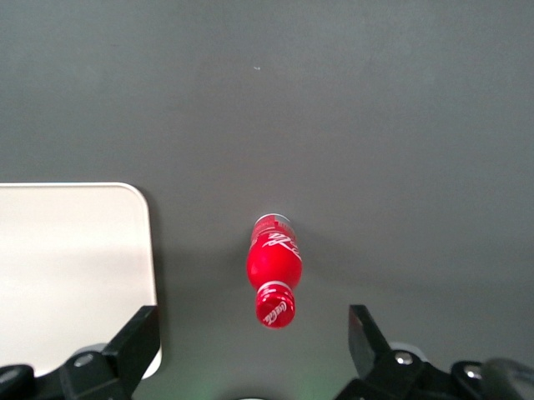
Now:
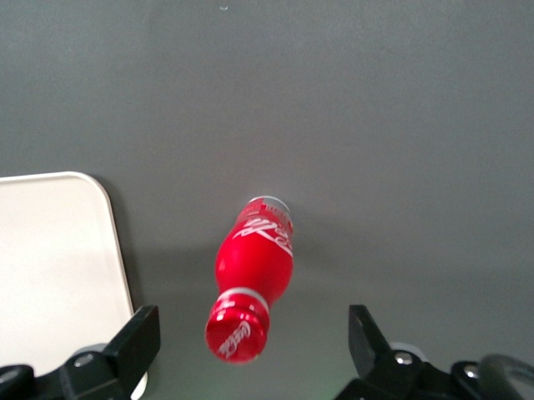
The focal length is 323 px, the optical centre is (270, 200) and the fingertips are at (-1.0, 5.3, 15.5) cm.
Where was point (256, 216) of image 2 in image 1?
[274, 230]
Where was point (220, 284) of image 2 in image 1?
[253, 280]
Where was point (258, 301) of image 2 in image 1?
[288, 290]
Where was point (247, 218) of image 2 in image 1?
[267, 232]
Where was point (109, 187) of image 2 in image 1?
[148, 196]
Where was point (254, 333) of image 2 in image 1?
[288, 309]
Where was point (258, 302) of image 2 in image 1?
[288, 290]
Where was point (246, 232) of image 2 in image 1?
[272, 243]
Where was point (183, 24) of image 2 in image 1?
[224, 77]
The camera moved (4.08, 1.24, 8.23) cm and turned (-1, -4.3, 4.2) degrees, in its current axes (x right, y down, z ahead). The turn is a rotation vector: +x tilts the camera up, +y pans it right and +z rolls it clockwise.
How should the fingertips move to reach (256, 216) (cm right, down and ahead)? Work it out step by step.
Match in image 1: (274, 230)
Lens distortion: small
Corrected for the turn = (274, 230) rotated by (1, 4.3, -4.2) degrees = (300, 223)
Shift in x = 300 − 256 = 44 px
Pixels from centre = 300 − 270 = 30 px
Depth = (focal length × move right − pixels from centre × move ahead) ÷ shift = (323 × 4.08 − 30 × 8.23) ÷ 44 = (1317.84 − 246.9) ÷ 44 = 1070.94 ÷ 44 = 24.3 cm
Right of the camera = (x − centre x) × depth ÷ focal length = (256 − 270) × 24.3 ÷ 323 = -1.1 cm
Down from the camera = (y − centre y) × depth ÷ focal length = (216 − 200) × 24.3 ÷ 323 = 1.2 cm
From the fingertips = (right, down, depth) − fingertips = (-1.1, 1.2, 24.3) − (-1.0, 5.3, 15.5) = (-0.1, -4.1, 8.8) cm
Between the fingers? no
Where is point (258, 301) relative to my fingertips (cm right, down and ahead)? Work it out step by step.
Match in image 1: (288, 290)
Lens distortion: small
Corrected for the turn = (288, 290) rotated by (1, 4.3, -4.2) degrees = (319, 282)
Shift in x = 319 − 258 = 61 px
Pixels from centre = 319 − 270 = 49 px
Depth = (focal length × move right − pixels from centre × move ahead) ÷ shift = (323 × 4.08 − 49 × 8.23) ÷ 61 = (1317.84 − 403.27) ÷ 61 = 914.57 ÷ 61 = 15.0 cm
Right of the camera = (x − centre x) × depth ÷ focal length = (258 − 270) × 15.0 ÷ 323 = -0.6 cm
Down from the camera = (y − centre y) × depth ÷ focal length = (301 − 200) × 15.0 ÷ 323 = 4.7 cm
From the fingertips = (right, down, depth) − fingertips = (-0.6, 4.7, 15.0) − (-1.0, 5.3, 15.5) = (0.4, -0.6, -0.5) cm
Between the fingers? yes
